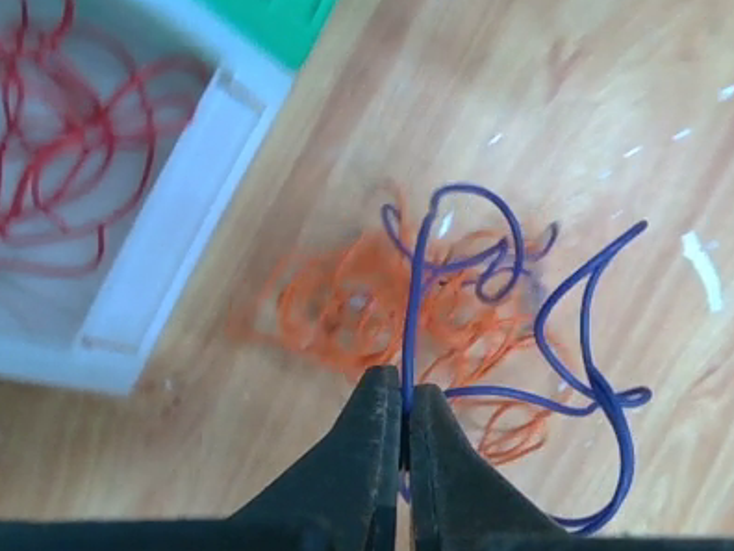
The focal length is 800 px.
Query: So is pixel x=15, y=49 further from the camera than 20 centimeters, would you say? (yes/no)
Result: Yes.
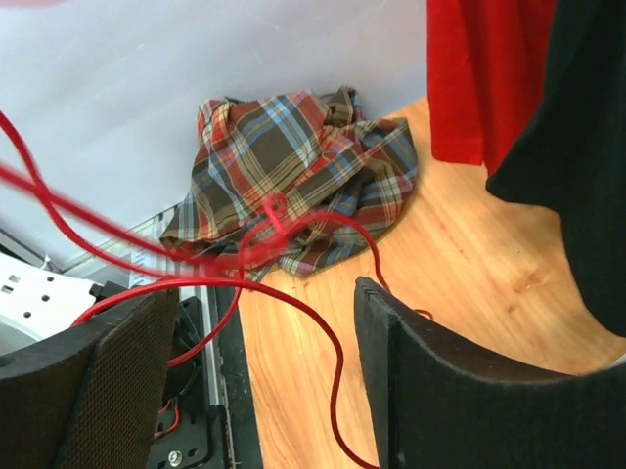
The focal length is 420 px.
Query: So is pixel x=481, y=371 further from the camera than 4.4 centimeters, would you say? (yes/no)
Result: Yes.
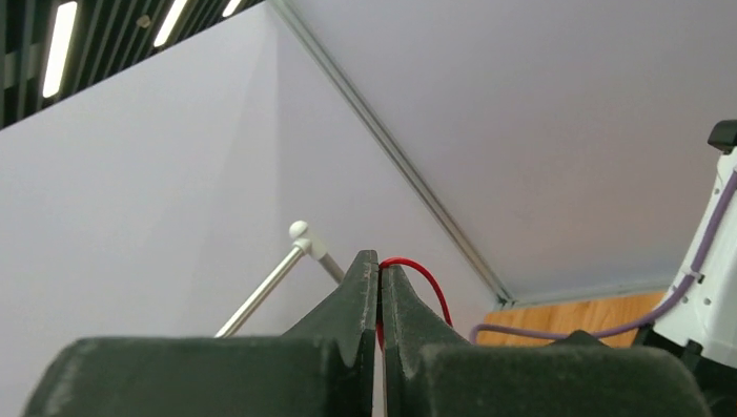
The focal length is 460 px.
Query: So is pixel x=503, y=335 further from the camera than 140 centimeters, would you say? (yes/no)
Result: No.
